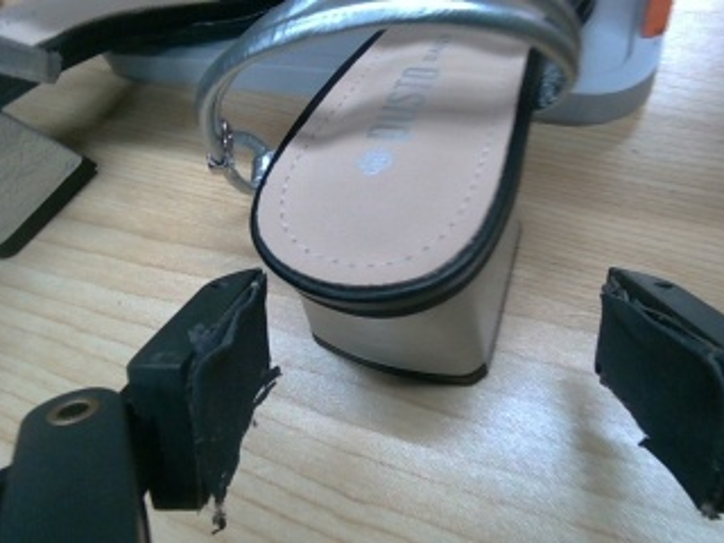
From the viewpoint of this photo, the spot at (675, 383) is 7.2 cm away.
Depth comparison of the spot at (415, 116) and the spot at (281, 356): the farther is the spot at (281, 356).
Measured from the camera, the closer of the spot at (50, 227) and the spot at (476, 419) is the spot at (476, 419).
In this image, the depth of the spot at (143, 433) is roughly 6.7 cm.
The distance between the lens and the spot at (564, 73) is 9.9 cm.
